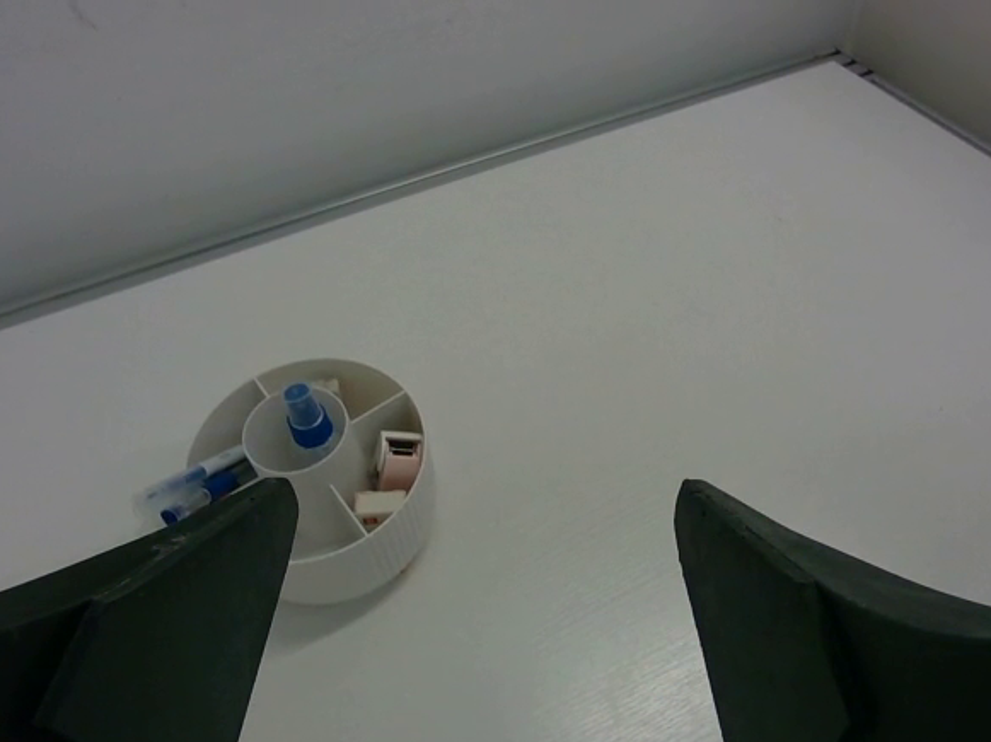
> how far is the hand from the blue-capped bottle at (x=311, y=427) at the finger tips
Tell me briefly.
24.0 cm from the fingertips.
